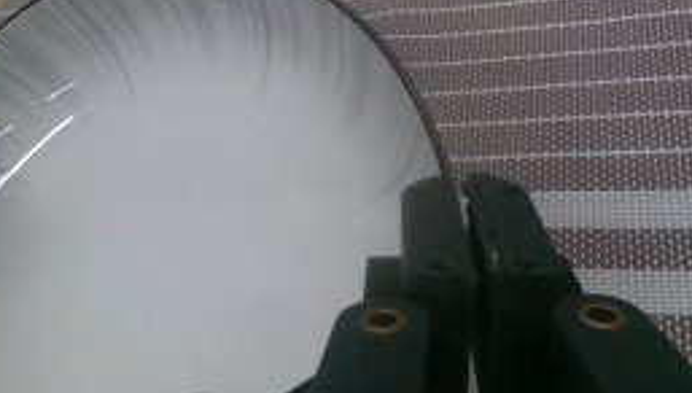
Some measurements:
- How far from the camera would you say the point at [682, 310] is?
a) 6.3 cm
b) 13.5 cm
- b
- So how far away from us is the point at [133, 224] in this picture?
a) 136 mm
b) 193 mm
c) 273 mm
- b
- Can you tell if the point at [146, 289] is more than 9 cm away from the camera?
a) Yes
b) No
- a
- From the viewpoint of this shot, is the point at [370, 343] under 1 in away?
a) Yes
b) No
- b
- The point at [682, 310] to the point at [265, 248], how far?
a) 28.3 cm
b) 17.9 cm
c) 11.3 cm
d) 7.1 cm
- c
